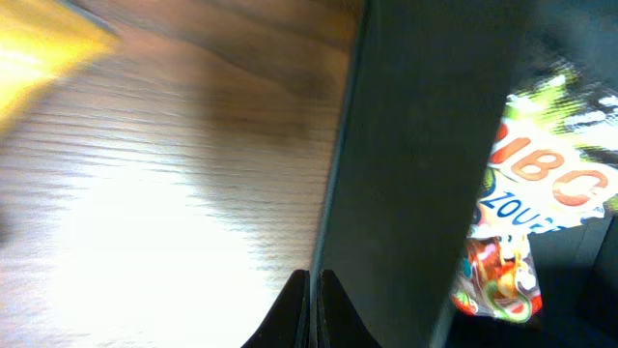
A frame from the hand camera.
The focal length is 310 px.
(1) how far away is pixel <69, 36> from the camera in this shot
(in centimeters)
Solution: Approx. 10cm
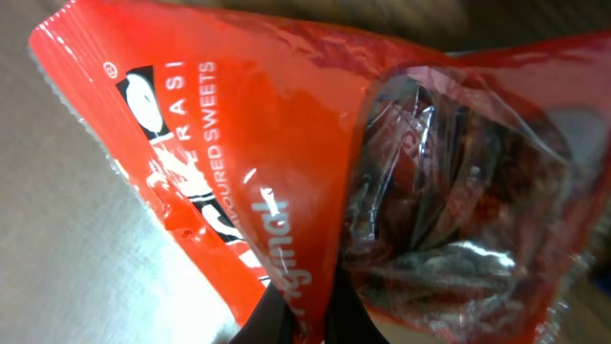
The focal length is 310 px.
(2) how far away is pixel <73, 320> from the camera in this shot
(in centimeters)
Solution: Approx. 14cm
